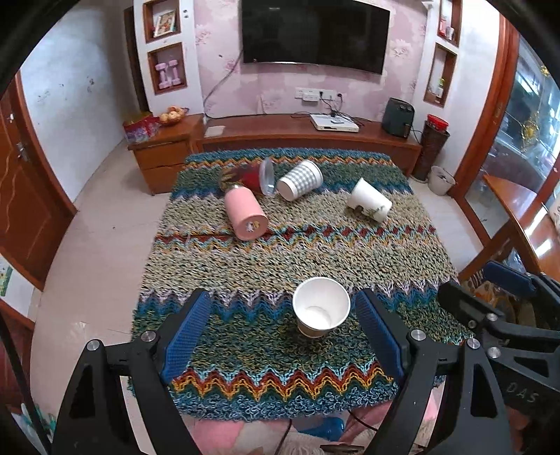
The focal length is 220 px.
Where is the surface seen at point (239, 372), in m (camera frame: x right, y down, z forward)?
(-0.060, 0.204, 0.267)

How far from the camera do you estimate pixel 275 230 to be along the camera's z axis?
42.4 cm

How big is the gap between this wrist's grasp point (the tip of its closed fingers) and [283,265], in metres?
0.251

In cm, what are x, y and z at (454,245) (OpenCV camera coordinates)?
(131.2, 8.4, 123.4)

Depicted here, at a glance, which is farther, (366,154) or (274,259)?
(366,154)

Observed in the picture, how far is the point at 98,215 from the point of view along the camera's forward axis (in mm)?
1352

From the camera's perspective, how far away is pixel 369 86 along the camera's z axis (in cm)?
137.1

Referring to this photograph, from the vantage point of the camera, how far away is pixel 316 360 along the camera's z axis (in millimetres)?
280

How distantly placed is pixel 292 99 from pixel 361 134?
2.015 feet

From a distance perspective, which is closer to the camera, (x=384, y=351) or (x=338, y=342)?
(x=384, y=351)

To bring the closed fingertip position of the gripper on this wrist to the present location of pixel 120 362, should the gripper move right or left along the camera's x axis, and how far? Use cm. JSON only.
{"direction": "left", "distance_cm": 6.1}

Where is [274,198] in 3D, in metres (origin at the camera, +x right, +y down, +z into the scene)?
(-0.015, -0.081, 0.488)

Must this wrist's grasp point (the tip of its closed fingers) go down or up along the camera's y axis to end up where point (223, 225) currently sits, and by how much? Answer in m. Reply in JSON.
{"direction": "up", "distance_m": 0.053}

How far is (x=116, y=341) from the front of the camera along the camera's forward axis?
2.641ft

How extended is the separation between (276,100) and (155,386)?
71.55 inches

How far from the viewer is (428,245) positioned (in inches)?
16.08

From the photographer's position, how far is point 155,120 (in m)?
1.143

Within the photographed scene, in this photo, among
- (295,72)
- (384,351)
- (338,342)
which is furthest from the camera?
(295,72)

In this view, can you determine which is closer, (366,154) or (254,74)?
(366,154)

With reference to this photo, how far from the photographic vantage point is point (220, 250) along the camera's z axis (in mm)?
402

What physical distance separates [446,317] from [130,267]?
4.841 ft

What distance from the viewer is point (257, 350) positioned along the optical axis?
29.0 cm

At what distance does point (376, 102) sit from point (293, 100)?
2.400 feet

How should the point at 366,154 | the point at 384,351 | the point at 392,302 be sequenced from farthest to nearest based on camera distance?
the point at 366,154
the point at 392,302
the point at 384,351

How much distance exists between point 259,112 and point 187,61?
29.19 inches

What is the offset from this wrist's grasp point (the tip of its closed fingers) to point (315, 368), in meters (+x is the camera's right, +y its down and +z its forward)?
(0.051, 0.165, 0.141)

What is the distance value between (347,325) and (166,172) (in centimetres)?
149.3
